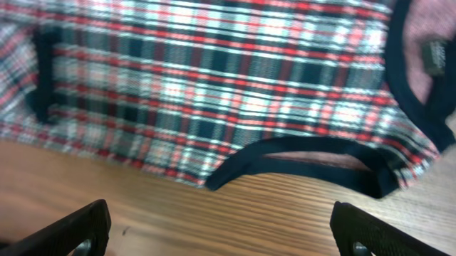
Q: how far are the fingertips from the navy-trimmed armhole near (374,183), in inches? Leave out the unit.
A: 7.6
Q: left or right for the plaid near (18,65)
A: left
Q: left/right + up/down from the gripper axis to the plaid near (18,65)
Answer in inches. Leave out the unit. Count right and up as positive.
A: [-9.6, 1.1]
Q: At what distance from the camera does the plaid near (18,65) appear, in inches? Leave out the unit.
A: 10.5
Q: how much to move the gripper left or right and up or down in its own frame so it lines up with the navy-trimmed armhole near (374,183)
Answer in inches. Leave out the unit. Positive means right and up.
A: [5.6, -2.8]
